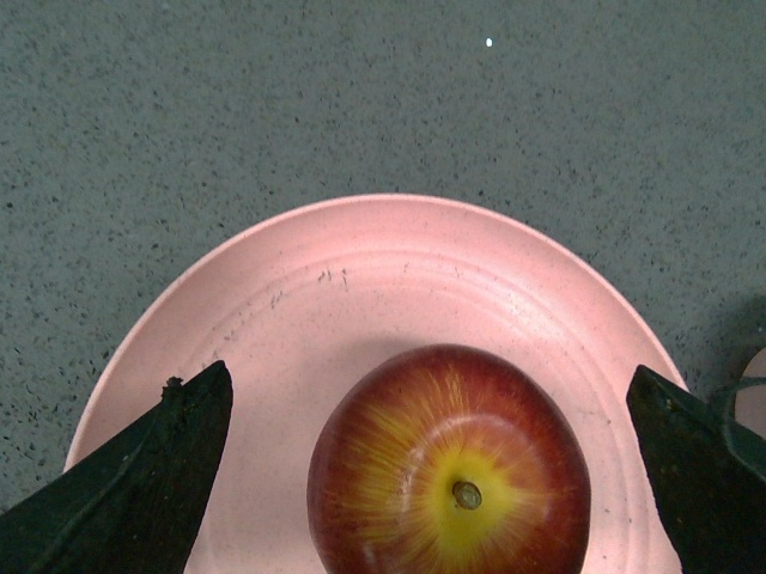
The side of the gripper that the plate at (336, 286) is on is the left.
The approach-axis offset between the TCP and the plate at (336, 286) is four inches.
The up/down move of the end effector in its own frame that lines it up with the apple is one inch down.
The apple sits four inches from the camera.
